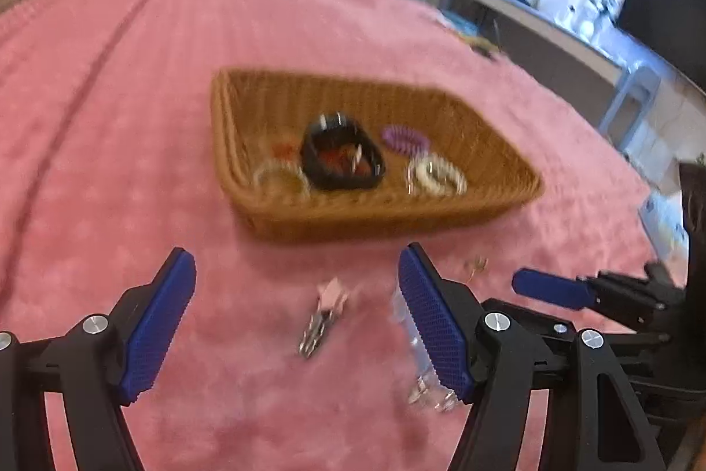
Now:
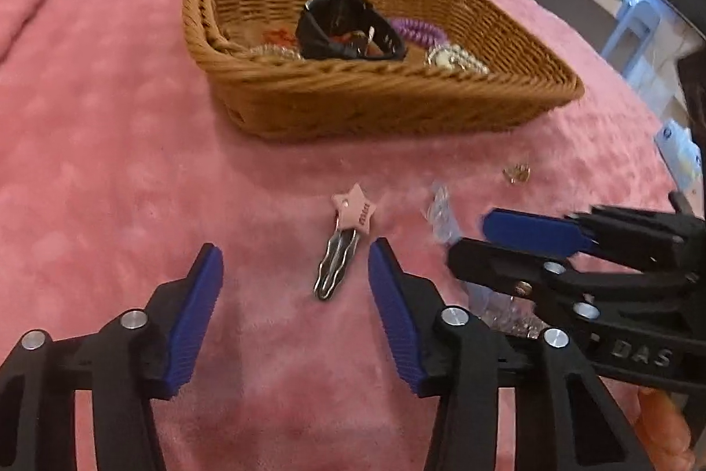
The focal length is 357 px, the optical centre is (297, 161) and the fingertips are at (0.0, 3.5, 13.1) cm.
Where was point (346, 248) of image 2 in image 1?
[324, 323]
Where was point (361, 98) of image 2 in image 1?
[341, 218]
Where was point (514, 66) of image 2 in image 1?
[485, 170]
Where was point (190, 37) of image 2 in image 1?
[217, 165]
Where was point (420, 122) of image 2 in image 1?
[395, 226]
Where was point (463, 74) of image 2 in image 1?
[425, 197]
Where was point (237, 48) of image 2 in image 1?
[250, 188]
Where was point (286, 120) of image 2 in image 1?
[287, 231]
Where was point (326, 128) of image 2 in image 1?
[317, 234]
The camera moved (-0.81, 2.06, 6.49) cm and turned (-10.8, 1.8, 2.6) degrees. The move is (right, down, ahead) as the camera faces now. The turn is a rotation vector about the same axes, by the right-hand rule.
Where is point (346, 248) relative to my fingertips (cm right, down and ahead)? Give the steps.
Same point in image 1: (324, 323)
Lens distortion: small
Without the rotation = (324, 323) rotated by (10.8, -1.8, -2.6) degrees = (317, 246)
Disparity in x = 317 - 346 = -29 px
Pixels from centre = 317 - 297 = 20 px
Depth = (focal length * move right - pixels from centre * move ahead) / disparity = (357 * (-0.81) - 20 * 6.49) / (-29) = (-289.17 - 129.8) / (-29) = -418.97 / (-29) = 14.4 cm
Right of the camera = (x - centre x) * depth / focal length = (346 - 297) * 14.4 / 357 = 2.0 cm
Down from the camera = (y - centre y) * depth / focal length = (248 - 161) * 14.4 / 357 = 3.5 cm
Offset = (right, down, depth) - fingertips = (2.0, 3.5, 14.4) - (0.0, 3.5, 13.1) = (2.0, 0.0, 1.3) cm
Between the fingers? maybe
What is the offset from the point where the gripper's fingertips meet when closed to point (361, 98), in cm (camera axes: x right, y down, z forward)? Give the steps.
Same point in image 1: (341, 218)
Lens distortion: small
Without the rotation = (341, 218) rotated by (10.8, -1.8, -2.6) degrees = (330, 148)
Disparity in y = 148 - 98 = 50 px
Pixels from centre = 148 - 161 = -13 px
Depth = (focal length * move down - pixels from centre * move ahead) / disparity = (357 * 2.06 - (-13) * 6.49) / 50 = (735.42 - (-84.37)) / 50 = 819.79 / 50 = 16.4 cm
Right of the camera = (x - centre x) * depth / focal length = (361 - 297) * 16.4 / 357 = 2.9 cm
Down from the camera = (y - centre y) * depth / focal length = (98 - 161) * 16.4 / 357 = -2.9 cm
Offset = (right, down, depth) - fingertips = (2.9, -2.9, 16.4) - (0.0, 3.5, 13.1) = (2.9, -6.4, 3.3) cm
Between the fingers? no
